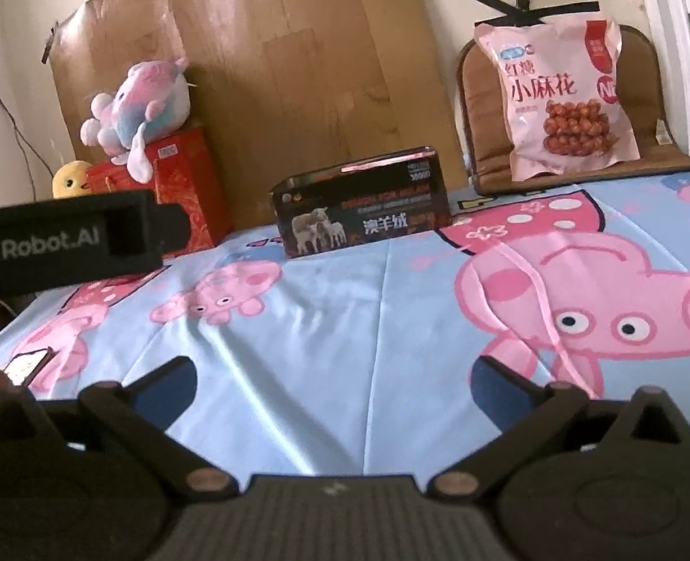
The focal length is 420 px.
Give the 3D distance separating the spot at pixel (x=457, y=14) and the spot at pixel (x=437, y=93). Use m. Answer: Estimated: 0.136 meters.
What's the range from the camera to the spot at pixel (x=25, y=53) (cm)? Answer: The depth is 64.3 centimeters.
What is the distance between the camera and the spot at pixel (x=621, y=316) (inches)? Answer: I'd say 9.4 inches.
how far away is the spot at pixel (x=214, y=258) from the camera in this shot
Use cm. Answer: The spot at pixel (x=214, y=258) sits about 59.2 centimeters away.
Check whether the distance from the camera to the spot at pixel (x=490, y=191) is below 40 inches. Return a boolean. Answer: true
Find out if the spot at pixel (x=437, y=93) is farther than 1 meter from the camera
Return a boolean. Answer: false
